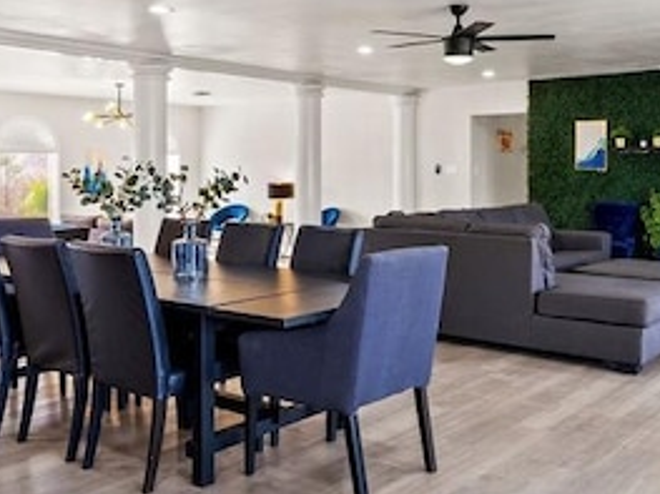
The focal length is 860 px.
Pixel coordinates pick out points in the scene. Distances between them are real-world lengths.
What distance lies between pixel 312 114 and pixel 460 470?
6947 millimetres

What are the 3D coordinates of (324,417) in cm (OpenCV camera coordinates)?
(-2, 80, 415)

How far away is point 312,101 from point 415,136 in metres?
2.12

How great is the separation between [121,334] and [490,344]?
307 centimetres

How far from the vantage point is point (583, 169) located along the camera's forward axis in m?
9.97

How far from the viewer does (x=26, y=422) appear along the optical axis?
3.95 meters

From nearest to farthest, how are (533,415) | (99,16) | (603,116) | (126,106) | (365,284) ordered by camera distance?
(365,284), (533,415), (99,16), (603,116), (126,106)

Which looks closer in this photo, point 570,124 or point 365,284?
point 365,284

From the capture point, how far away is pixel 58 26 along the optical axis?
21.3ft

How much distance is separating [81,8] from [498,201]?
743 cm

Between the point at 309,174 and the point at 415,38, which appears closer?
the point at 415,38

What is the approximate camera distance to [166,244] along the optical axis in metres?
5.59

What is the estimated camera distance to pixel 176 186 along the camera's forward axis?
4.64 meters

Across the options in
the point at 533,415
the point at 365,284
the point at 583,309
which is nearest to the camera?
the point at 365,284

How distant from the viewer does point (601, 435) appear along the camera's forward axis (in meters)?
3.90

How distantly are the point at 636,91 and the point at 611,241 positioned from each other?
2105 millimetres

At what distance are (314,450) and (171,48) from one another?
15.9 ft

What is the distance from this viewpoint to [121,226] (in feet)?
15.3

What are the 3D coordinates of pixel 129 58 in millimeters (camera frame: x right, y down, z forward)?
(-1814, -1724, 7843)

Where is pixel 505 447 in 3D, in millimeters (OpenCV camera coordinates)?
(769, 865, 3756)

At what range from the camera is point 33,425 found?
4255mm

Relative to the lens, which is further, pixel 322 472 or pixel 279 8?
pixel 279 8

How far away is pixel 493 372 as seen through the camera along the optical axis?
5.13 m
